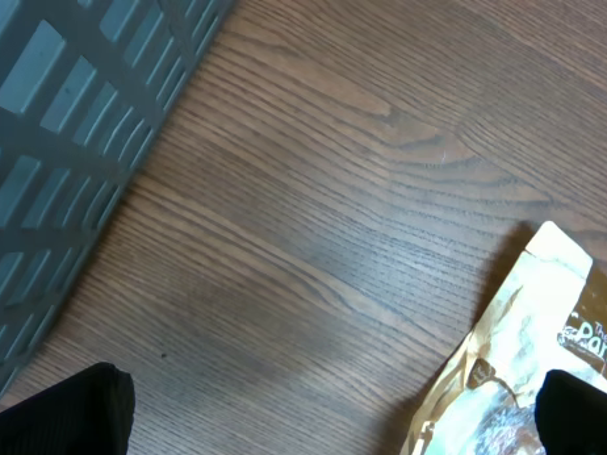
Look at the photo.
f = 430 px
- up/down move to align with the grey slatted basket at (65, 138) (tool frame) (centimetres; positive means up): +3.5
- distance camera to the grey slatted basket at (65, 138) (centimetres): 16.1
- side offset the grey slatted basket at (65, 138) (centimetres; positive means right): -10.1
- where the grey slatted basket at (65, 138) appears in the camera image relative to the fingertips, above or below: above
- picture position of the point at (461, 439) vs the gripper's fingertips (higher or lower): lower
